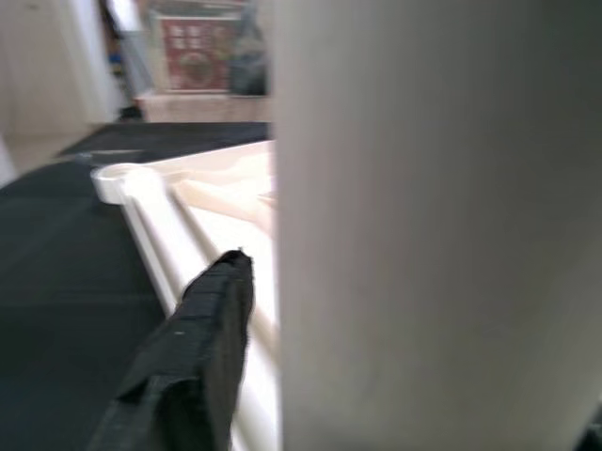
point column 175, row 175/the leg near column 423, row 235 farther from lens	Point column 175, row 175
front-most of point column 226, row 94, point column 93, row 210	Point column 93, row 210
point column 169, row 236 camera range	0.351 metres
point column 217, row 239 depth value	0.353 metres
depth of point column 226, row 112	0.964 metres
point column 176, row 71 observed depth	0.943 metres
